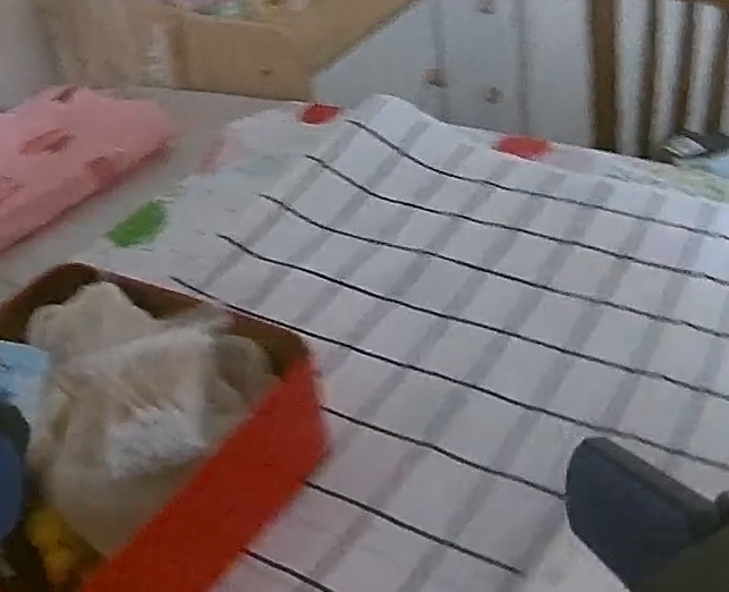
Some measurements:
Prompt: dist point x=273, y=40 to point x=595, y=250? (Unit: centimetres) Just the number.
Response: 39

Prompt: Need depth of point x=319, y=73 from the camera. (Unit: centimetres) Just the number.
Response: 80

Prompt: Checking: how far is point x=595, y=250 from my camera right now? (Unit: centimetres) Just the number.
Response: 54

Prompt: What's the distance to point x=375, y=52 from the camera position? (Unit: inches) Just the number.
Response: 35

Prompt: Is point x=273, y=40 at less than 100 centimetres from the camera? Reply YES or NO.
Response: YES.

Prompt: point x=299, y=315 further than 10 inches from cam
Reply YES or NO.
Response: YES.

